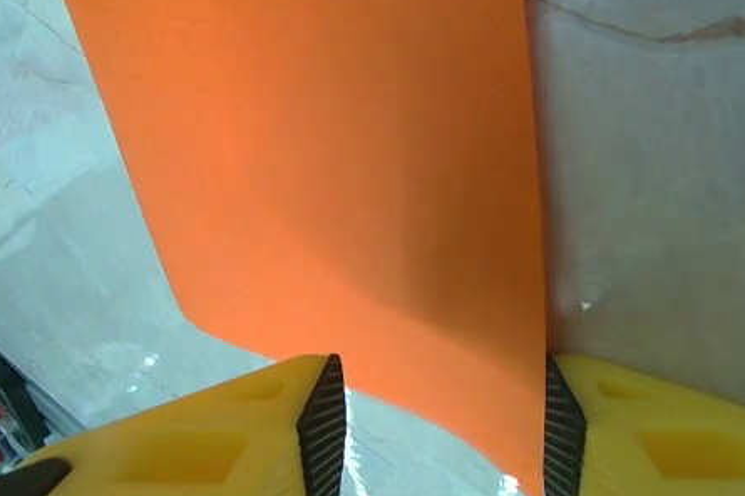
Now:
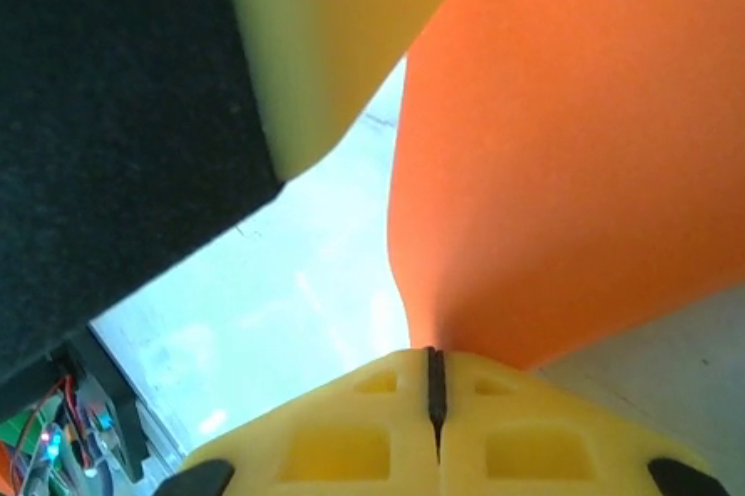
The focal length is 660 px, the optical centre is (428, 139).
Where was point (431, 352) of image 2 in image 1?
on the gripper
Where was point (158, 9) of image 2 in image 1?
out of view
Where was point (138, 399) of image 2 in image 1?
[28, 384]
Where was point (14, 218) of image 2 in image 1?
out of view
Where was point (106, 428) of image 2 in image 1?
[4, 417]
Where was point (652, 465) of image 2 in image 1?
on the gripper
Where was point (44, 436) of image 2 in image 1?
out of view
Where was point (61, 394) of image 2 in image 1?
out of view
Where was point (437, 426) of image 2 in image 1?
on the gripper
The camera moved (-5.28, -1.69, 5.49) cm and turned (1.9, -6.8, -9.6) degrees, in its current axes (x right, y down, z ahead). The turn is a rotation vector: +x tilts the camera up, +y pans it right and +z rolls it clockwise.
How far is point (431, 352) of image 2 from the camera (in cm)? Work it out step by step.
Same point in image 1: it moves with the camera, so can't triangulate
Depth by eye ≈ 8.8 cm
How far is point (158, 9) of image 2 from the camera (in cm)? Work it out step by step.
Same point in image 1: out of view, so can't triangulate
Depth by eye ≈ 3.8 cm
